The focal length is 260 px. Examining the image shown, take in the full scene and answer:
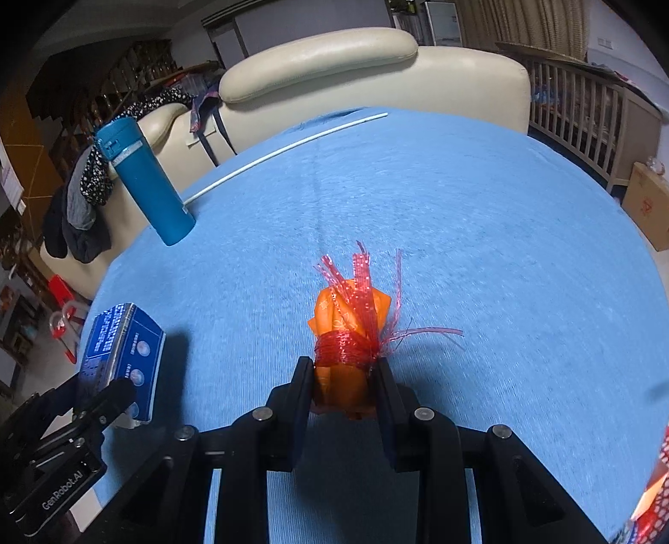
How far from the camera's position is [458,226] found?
22.7cm

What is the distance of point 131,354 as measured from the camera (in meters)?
0.134

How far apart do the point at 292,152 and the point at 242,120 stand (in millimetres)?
273

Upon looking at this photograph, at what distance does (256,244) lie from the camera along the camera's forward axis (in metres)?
0.285

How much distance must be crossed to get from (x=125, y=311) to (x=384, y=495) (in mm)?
210

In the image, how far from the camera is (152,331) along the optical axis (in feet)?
0.529

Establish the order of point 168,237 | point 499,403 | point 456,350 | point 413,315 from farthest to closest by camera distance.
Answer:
1. point 168,237
2. point 413,315
3. point 456,350
4. point 499,403

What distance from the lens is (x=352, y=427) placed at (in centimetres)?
13.5

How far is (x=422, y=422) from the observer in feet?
0.215

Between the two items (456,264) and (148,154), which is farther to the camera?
(148,154)

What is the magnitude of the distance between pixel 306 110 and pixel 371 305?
2.122 ft

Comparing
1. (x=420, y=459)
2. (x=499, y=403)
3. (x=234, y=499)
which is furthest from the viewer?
(x=499, y=403)

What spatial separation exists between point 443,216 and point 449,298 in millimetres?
101

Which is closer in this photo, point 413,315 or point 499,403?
point 499,403

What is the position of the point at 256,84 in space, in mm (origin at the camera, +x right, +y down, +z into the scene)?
(-193, -466, 507)

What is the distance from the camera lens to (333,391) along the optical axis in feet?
0.323

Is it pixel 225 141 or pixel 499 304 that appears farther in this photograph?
pixel 225 141

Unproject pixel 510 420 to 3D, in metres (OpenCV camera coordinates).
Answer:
(0.104, 0.084, 0.109)

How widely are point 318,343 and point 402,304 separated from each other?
3.58 inches

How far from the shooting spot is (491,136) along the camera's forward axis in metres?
0.370

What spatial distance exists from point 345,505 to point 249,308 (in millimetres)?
173

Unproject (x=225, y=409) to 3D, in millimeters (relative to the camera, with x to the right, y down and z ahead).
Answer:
(-80, 98, 159)

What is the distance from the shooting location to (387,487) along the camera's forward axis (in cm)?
10.5
